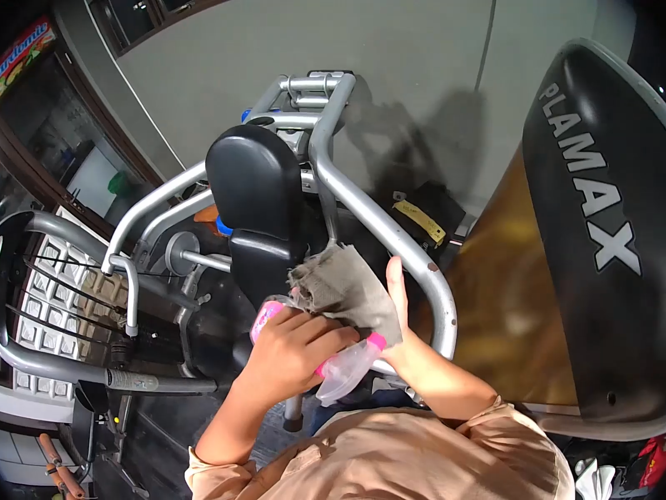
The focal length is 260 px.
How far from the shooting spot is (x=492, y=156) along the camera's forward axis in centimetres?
93.1

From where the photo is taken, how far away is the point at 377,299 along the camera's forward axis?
29.6 cm

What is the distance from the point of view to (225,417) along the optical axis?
257mm

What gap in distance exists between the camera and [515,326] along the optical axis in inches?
13.65

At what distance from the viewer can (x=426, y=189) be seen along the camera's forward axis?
119.1 centimetres

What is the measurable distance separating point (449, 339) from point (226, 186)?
23.42 inches

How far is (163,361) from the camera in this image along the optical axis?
1090 millimetres

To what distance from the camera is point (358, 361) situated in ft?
0.773

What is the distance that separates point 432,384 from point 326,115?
0.660 m

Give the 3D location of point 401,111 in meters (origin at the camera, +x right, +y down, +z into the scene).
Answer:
(0.305, -0.622, 0.997)

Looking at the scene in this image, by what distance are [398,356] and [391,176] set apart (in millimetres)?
1172

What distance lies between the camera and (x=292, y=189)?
0.556 meters

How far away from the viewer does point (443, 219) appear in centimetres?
123.4

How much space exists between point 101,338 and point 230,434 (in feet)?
4.456

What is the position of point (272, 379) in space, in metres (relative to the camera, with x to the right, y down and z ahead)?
(-0.061, 0.131, 0.230)

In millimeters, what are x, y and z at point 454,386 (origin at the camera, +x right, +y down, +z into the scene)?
(173, 191, 296)
